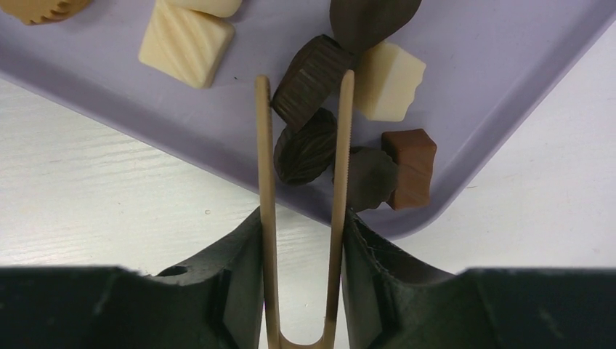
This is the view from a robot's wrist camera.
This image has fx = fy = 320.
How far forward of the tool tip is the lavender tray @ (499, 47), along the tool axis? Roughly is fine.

approx. 4 centimetres

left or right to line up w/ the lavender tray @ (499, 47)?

right

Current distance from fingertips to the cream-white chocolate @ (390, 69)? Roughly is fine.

approx. 7 centimetres

